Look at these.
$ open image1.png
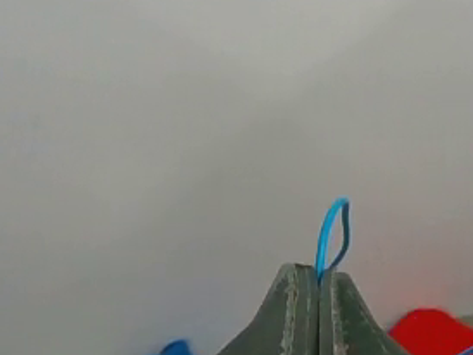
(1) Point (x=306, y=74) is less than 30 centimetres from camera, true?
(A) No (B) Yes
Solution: (A) No
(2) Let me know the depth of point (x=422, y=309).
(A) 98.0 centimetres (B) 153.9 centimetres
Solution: (A) 98.0 centimetres
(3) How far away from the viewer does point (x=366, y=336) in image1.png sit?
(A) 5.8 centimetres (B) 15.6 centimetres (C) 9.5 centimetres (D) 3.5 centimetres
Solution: (C) 9.5 centimetres
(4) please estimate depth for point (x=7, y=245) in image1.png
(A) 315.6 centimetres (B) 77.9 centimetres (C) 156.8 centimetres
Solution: (B) 77.9 centimetres
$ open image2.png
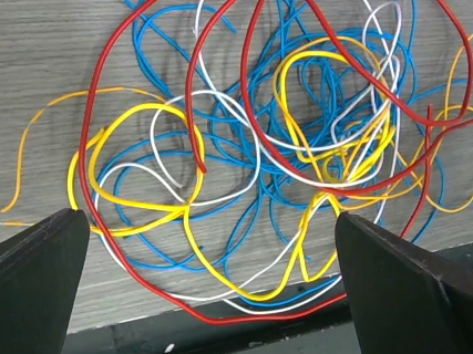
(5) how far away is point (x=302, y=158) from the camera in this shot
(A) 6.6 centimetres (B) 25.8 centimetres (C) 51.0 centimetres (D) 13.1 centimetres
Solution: (B) 25.8 centimetres
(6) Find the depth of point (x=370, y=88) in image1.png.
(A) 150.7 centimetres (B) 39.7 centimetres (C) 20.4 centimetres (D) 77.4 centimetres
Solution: (D) 77.4 centimetres
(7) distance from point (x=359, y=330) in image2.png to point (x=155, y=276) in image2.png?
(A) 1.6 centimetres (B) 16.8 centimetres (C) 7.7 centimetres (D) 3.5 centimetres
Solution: (B) 16.8 centimetres
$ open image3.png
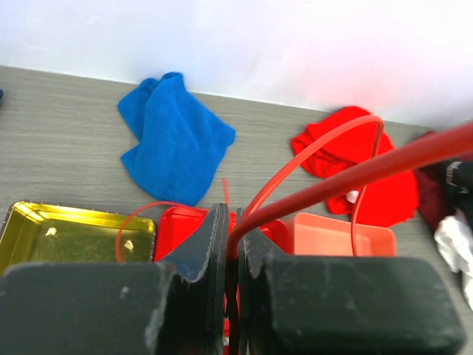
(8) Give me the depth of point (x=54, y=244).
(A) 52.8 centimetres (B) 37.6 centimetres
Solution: (B) 37.6 centimetres
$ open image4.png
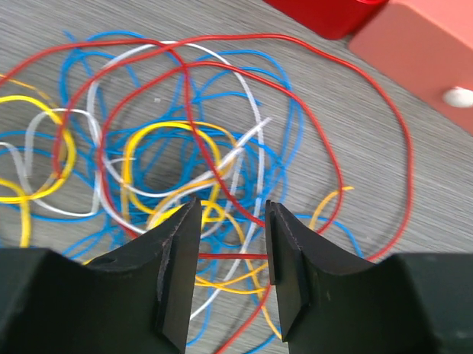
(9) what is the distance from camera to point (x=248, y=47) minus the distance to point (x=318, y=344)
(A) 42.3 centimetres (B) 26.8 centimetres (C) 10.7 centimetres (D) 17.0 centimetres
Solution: (D) 17.0 centimetres
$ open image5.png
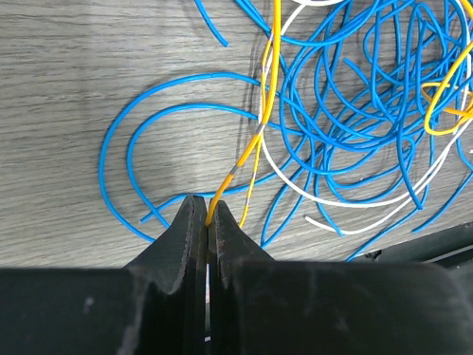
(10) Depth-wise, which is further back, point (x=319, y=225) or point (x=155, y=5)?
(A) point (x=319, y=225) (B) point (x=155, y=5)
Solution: (A) point (x=319, y=225)
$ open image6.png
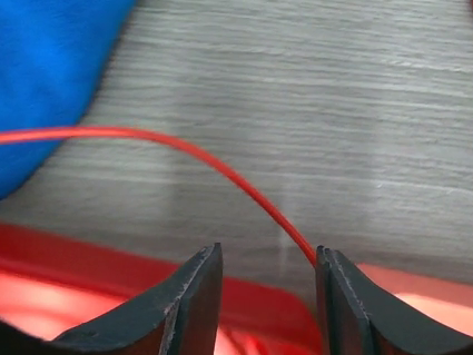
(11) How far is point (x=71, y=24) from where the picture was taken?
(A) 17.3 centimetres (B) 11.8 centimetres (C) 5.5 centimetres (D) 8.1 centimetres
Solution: (A) 17.3 centimetres
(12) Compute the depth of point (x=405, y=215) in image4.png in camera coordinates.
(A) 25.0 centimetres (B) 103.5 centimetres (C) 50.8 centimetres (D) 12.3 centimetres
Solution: (A) 25.0 centimetres
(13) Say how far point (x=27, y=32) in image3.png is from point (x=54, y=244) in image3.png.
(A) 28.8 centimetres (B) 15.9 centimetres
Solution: (A) 28.8 centimetres
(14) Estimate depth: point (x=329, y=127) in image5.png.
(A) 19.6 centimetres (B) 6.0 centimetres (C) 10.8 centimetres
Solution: (A) 19.6 centimetres
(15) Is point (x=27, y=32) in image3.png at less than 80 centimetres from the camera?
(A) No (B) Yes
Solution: (B) Yes
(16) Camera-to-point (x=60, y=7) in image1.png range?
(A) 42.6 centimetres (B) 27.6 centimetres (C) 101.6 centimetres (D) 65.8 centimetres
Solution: (D) 65.8 centimetres
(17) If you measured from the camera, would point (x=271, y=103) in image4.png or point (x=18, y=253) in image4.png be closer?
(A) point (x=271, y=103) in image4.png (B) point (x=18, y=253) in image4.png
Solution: (B) point (x=18, y=253) in image4.png
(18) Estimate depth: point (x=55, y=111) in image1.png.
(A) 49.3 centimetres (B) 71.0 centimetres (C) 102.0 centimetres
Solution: (B) 71.0 centimetres
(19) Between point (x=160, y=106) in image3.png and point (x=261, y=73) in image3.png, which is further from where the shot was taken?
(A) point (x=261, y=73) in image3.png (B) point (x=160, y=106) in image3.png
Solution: (A) point (x=261, y=73) in image3.png
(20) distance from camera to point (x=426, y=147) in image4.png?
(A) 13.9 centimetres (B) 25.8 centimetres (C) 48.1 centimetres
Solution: (B) 25.8 centimetres
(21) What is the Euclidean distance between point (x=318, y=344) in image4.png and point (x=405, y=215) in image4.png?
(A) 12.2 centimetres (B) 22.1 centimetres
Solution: (B) 22.1 centimetres
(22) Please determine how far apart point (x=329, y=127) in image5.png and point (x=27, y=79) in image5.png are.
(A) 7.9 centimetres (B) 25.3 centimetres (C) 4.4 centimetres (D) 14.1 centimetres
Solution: (D) 14.1 centimetres
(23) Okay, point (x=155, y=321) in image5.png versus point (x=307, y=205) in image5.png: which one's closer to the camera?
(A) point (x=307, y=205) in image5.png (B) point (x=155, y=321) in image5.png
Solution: (B) point (x=155, y=321) in image5.png
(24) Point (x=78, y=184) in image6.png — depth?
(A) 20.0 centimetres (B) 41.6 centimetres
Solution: (A) 20.0 centimetres
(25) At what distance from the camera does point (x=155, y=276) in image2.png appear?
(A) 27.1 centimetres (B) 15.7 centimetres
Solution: (A) 27.1 centimetres
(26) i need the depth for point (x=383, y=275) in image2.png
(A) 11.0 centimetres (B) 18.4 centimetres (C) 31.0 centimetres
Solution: (A) 11.0 centimetres
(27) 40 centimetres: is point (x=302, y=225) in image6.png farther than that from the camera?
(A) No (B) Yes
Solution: (A) No
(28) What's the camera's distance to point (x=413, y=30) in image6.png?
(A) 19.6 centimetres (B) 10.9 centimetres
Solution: (A) 19.6 centimetres
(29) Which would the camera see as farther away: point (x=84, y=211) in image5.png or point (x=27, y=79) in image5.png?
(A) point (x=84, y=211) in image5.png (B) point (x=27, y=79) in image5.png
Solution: (A) point (x=84, y=211) in image5.png
